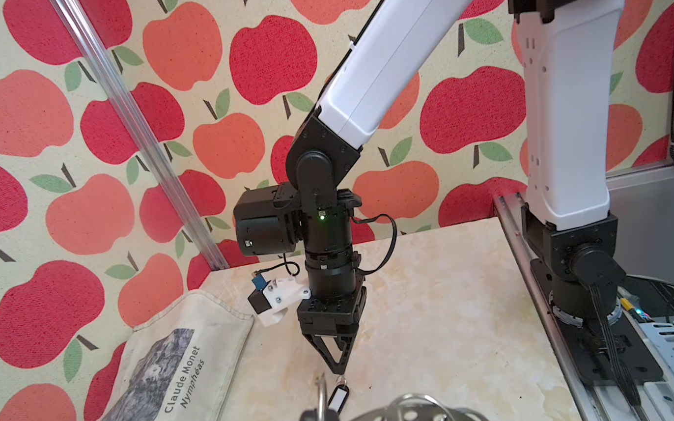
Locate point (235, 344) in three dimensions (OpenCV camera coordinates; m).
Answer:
(-0.185, 0.226, 0.570)

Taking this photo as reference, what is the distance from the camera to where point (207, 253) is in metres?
0.904

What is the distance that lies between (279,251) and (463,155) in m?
0.481

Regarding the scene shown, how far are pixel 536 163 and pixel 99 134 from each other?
2.629 feet

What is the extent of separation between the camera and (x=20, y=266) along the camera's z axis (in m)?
0.516

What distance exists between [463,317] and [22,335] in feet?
2.286

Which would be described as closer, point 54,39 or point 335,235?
point 335,235

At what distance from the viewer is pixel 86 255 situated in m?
0.617

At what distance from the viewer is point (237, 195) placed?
83.0 cm

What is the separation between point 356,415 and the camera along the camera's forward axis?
0.406 m

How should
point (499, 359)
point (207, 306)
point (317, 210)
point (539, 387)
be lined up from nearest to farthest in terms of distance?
1. point (317, 210)
2. point (539, 387)
3. point (499, 359)
4. point (207, 306)

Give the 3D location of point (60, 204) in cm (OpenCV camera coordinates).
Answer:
(-52.4, -1.0, 59.5)

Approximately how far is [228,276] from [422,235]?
479mm

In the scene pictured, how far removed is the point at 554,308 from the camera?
0.423 metres

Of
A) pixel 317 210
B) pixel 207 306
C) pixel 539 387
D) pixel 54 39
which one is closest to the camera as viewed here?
pixel 317 210

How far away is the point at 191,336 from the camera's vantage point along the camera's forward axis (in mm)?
522

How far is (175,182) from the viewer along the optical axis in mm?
826

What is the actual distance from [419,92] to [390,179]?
17.4cm

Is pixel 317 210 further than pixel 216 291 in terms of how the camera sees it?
No

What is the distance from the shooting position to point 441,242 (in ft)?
2.141

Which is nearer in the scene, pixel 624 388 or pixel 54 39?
pixel 624 388

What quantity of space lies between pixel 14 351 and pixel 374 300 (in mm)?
586

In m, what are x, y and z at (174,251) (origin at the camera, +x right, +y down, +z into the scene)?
(-0.418, 0.098, 0.814)
